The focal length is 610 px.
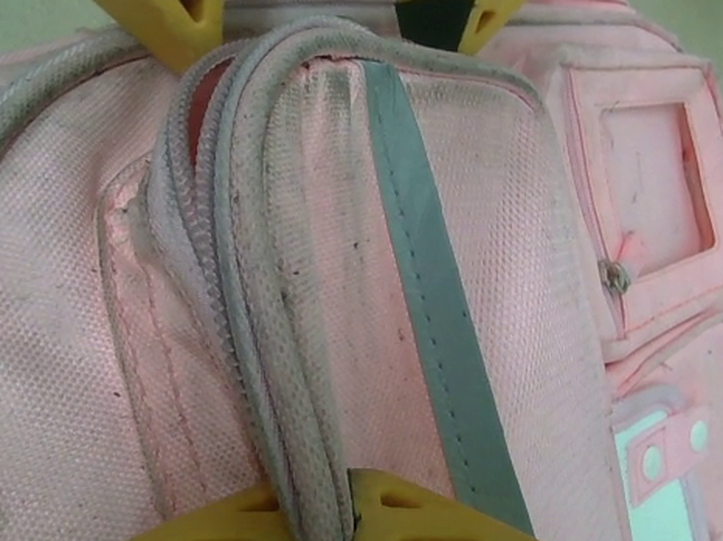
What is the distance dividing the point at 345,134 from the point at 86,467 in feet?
0.21

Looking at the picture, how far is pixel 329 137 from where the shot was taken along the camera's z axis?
0.317 feet

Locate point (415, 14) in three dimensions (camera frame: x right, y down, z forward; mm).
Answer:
(11, -53, 127)

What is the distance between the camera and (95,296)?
3.61 inches

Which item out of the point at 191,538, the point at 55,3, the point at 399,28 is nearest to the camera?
the point at 191,538

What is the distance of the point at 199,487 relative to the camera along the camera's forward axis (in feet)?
0.29

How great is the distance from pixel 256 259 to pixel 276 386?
16mm

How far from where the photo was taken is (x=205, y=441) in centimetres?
9.0

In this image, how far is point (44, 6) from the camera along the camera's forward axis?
21.2 centimetres

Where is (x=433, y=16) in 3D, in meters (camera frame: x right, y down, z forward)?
(0.015, -0.052, 0.124)

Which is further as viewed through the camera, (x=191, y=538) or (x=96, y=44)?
(x=96, y=44)

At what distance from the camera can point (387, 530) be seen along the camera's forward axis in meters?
0.07

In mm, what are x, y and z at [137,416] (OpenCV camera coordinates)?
(-34, 22, 91)

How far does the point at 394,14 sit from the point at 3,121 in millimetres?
82

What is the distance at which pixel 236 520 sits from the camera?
7.4 cm

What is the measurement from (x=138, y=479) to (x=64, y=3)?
0.20m

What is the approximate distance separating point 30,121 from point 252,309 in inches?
2.06

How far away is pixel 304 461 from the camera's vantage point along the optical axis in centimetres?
7.2

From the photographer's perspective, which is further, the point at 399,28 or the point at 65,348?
the point at 399,28

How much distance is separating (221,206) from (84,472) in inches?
1.78

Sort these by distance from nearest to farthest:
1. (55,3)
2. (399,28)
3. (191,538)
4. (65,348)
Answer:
1. (191,538)
2. (65,348)
3. (399,28)
4. (55,3)

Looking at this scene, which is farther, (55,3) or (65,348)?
(55,3)

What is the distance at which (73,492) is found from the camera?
8.6 cm
